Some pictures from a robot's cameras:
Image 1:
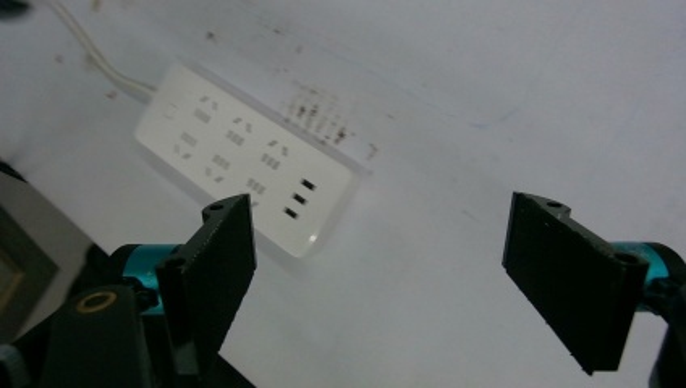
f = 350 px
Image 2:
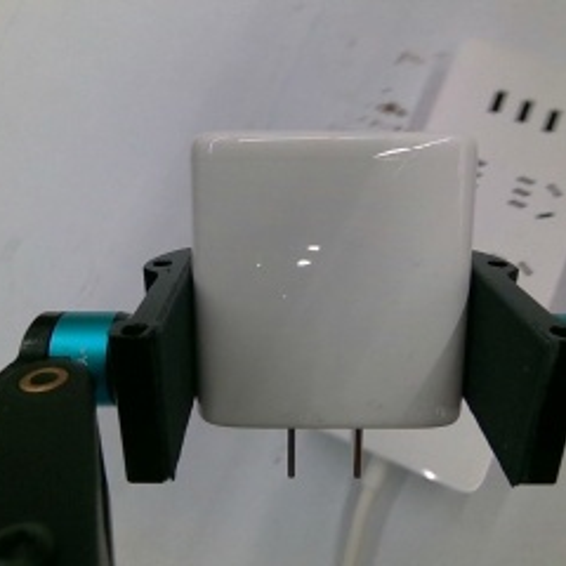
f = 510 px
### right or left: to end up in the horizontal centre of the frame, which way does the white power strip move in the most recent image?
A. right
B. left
B. left

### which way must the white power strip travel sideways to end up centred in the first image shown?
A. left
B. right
B. right

